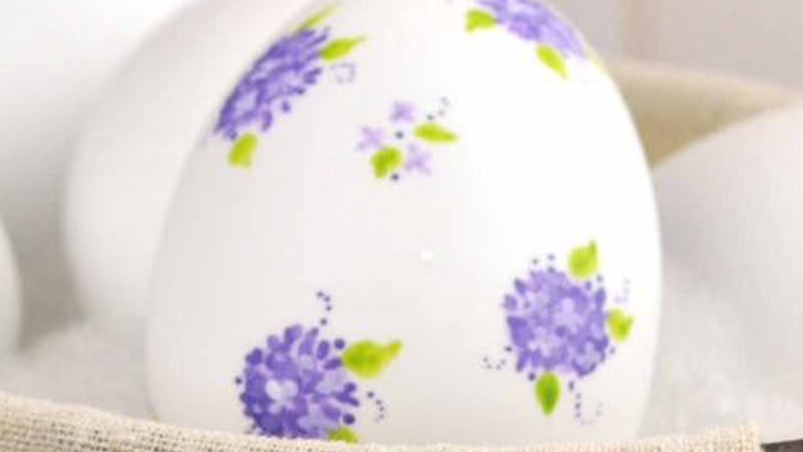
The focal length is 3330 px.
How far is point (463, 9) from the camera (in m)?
0.34
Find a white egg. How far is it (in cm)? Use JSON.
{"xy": [411, 229], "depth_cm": 32.7}
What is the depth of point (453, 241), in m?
0.33
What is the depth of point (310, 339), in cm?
32.7
